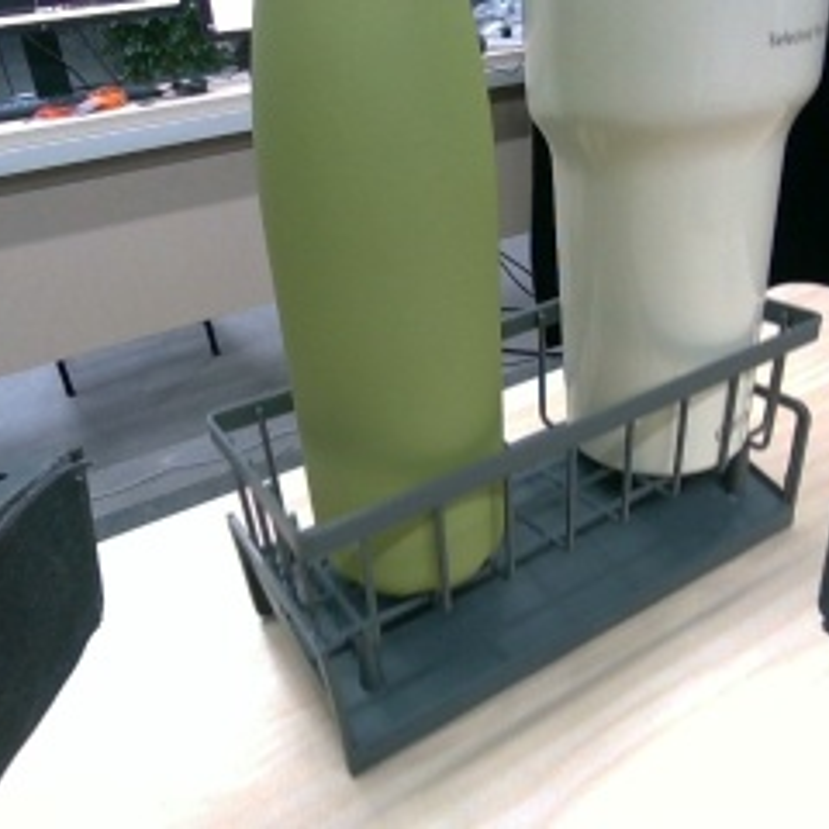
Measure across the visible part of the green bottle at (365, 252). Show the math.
Real span ≈ 6.3 cm
Opposite edges: (273, 262), (497, 240)
Span in pixels = √((497 - 273)² + (262 - 240)²) = 225 px
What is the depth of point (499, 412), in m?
0.24
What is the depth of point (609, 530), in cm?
32.3
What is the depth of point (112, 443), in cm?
179.6
